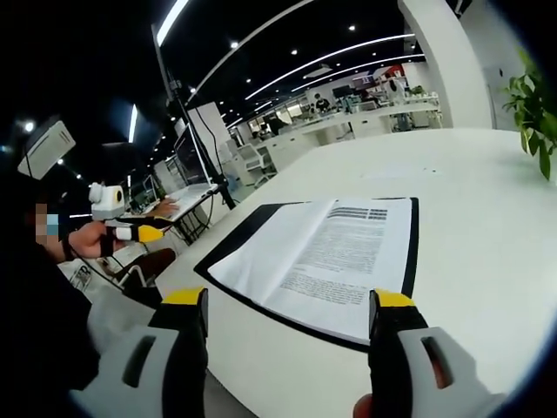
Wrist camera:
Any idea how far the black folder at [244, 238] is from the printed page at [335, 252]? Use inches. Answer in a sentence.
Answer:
From the black folder at [244, 238] to the printed page at [335, 252] it is 10.5 inches.
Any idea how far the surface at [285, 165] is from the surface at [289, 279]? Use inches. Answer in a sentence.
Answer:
From the surface at [285, 165] to the surface at [289, 279] it is 111.6 inches.
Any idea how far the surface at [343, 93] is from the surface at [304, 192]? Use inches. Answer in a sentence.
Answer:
From the surface at [343, 93] to the surface at [304, 192] it is 223.8 inches.
